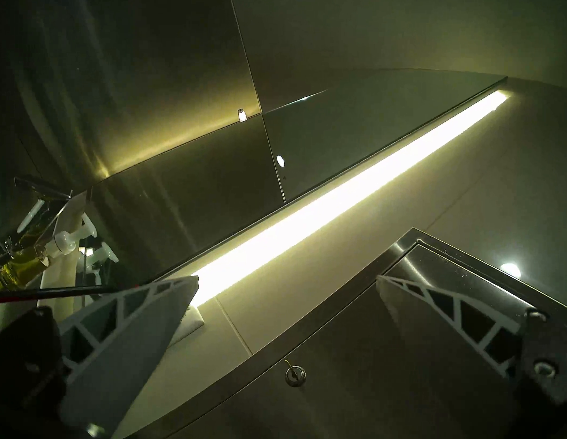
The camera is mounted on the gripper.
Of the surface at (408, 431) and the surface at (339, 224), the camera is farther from the surface at (339, 224).
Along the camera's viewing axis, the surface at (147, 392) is twenty-nine centimetres out.
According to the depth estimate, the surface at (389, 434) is twenty-one centimetres from the camera.
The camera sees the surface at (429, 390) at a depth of twenty-three centimetres.
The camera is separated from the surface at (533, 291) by twenty-seven centimetres.
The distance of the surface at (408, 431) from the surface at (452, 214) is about thirty-three centimetres.
